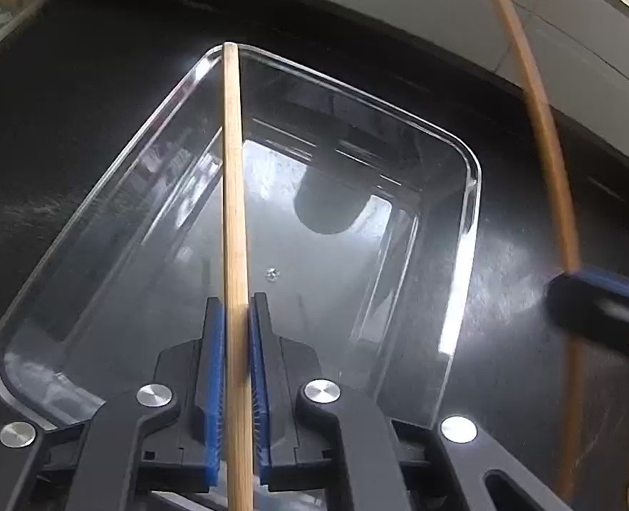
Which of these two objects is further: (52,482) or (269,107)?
(269,107)

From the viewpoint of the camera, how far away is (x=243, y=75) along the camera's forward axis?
0.29 m

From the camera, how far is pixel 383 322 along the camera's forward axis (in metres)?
0.27

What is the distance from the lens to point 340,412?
80 millimetres

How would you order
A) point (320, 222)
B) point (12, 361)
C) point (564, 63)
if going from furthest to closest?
point (564, 63) → point (320, 222) → point (12, 361)

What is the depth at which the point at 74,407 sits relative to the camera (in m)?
0.20

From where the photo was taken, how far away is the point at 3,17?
11.65 inches

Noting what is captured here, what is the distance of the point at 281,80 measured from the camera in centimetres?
29.4

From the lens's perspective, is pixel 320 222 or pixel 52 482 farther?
pixel 320 222

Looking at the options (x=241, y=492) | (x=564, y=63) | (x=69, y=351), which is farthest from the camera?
(x=564, y=63)

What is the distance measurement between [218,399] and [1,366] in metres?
0.14

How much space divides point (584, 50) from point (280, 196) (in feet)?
1.01

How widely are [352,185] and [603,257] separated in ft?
0.88

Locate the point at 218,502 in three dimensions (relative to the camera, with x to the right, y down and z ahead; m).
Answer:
(-0.036, 0.110, 0.167)

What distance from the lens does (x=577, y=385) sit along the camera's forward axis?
13.0 cm

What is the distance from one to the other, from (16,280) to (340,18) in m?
0.34

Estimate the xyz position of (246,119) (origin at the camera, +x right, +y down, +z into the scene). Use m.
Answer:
(-0.049, -0.099, 0.308)

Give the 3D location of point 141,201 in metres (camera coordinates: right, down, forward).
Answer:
(-0.105, -0.032, 0.252)

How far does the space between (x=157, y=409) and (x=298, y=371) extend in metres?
0.03

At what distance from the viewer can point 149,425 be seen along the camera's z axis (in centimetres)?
7.3

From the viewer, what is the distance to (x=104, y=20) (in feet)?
1.08

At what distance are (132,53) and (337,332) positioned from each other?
0.913ft
